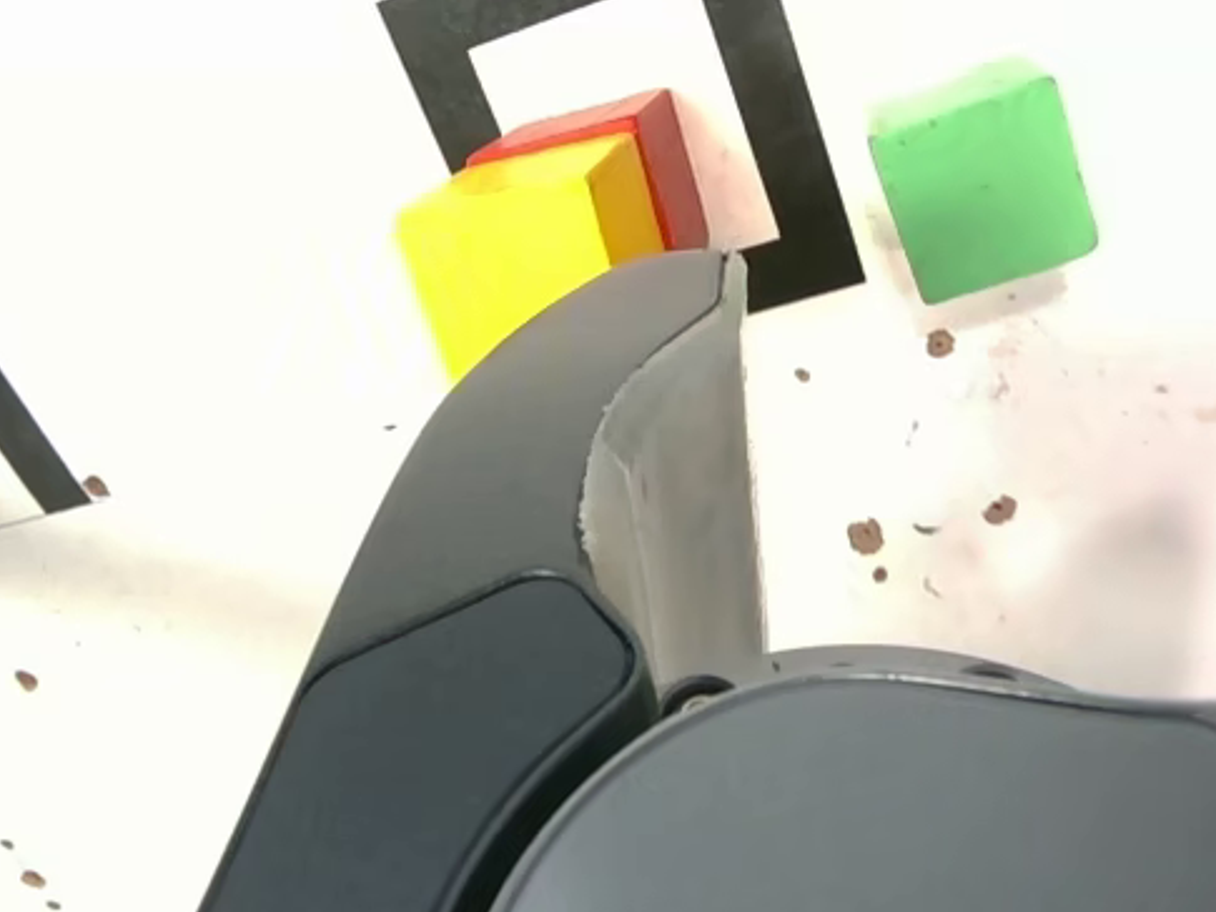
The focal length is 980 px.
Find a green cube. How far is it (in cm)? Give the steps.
Position in the image: (974, 154)
Edge pixels: (890, 205), (1075, 150)
Size in the image = √((1075 - 890)² + (205 - 150)²) = 193 px
Physical size ≈ 3.9 cm
Distance from the camera = focal length × physical size / size in the image = 980 × 3.9 / 193 = 19.8 cm
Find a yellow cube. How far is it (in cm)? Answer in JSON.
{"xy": [500, 241], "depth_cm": 18.1}
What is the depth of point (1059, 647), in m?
0.299
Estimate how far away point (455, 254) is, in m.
0.183
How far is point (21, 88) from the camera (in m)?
0.266
